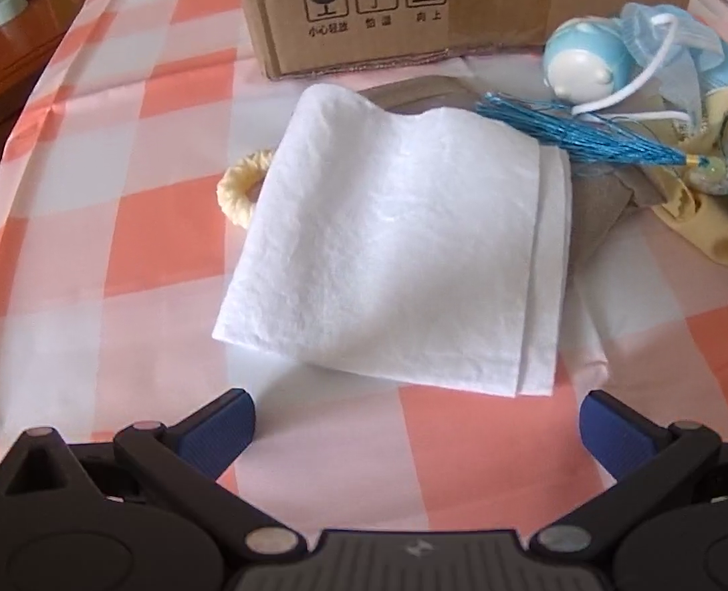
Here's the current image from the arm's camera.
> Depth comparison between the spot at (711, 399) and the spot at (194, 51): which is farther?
The spot at (194, 51)
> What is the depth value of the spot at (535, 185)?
Approximately 158 millimetres
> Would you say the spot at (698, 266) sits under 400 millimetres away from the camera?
Yes
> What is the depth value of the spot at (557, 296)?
Approximately 151 millimetres
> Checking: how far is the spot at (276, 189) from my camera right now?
Approximately 166 millimetres
